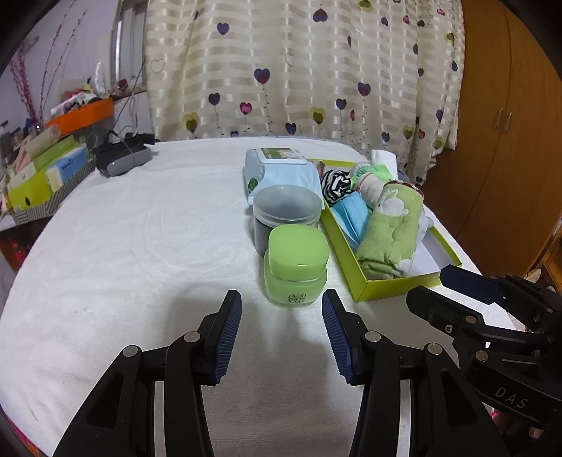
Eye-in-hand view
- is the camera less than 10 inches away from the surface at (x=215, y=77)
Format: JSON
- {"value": false}
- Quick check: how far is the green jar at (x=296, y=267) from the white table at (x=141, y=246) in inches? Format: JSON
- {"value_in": 7.8}
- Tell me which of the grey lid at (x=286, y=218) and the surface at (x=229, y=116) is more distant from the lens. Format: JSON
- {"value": "surface at (x=229, y=116)"}
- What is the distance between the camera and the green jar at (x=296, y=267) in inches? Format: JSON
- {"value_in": 6.0}
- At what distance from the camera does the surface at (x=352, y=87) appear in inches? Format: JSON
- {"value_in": 26.8}
